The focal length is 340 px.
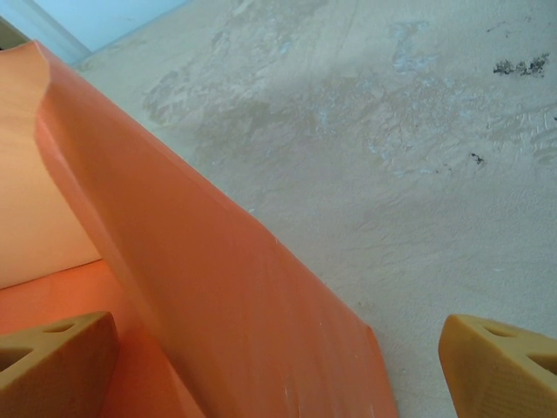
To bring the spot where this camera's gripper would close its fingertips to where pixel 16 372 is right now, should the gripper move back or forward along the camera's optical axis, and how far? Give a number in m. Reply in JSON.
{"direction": "back", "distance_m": 0.030}

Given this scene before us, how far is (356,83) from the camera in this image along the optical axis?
0.28m

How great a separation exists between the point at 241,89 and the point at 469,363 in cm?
30.8

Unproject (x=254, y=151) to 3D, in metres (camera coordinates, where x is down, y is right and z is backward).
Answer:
(-0.049, -0.019, -0.299)

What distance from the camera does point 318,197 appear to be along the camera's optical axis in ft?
0.84

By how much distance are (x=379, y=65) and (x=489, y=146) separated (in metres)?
0.11

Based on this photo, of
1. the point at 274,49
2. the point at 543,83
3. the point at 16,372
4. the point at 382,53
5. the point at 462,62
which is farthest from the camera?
the point at 274,49

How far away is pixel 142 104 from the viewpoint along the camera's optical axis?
397 millimetres

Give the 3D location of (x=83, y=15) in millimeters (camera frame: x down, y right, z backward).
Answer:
(-293, -296, -520)

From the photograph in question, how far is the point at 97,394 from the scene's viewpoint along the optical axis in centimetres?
8.7

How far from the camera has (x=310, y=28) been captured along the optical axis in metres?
0.33

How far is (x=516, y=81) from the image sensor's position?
22.8cm

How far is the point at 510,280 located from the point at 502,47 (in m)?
0.17

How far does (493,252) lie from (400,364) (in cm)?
8.3

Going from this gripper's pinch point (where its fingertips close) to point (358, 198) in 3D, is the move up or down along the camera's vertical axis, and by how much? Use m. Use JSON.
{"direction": "up", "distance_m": 0.040}

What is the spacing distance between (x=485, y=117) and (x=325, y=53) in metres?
0.15

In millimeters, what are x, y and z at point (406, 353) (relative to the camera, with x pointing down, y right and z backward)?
(83, 74, -195)

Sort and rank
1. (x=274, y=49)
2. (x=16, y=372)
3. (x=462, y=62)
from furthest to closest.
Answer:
(x=274, y=49) > (x=462, y=62) > (x=16, y=372)

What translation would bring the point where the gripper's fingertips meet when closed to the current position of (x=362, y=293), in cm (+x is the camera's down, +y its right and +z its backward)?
(2.1, 5.4, -12.3)

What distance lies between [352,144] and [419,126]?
0.05 meters

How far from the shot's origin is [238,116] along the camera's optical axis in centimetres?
32.4

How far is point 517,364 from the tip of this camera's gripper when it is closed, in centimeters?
5.4

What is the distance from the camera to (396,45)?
28.0cm

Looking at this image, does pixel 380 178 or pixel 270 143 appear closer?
pixel 380 178

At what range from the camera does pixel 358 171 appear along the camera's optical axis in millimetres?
251

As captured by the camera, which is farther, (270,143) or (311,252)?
(270,143)
